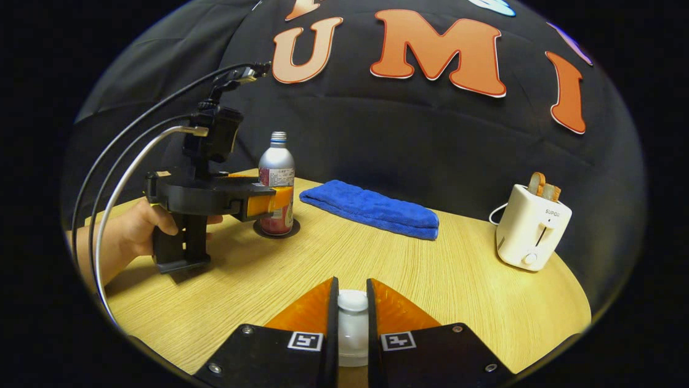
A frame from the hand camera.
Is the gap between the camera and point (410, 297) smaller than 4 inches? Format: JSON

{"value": false}

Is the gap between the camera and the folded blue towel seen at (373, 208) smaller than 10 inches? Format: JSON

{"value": false}

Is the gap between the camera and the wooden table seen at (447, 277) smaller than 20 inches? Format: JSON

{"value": true}

